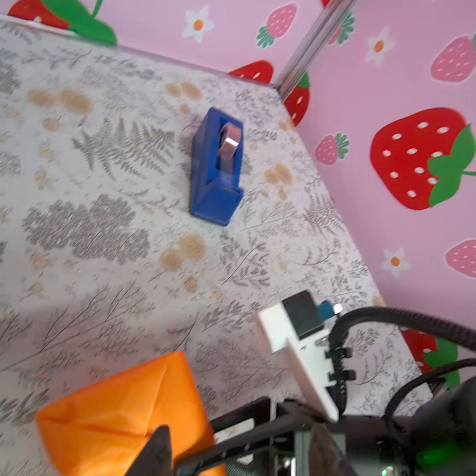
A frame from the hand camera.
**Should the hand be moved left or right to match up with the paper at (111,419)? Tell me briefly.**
Left, no doubt.

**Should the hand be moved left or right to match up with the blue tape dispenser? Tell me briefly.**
Left, no doubt.

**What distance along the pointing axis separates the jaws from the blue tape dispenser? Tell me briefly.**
Around 36.3 cm to go.

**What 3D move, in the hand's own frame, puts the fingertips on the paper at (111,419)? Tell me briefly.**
You'd move 7.4 cm left, 6.1 cm down and 5.3 cm forward.

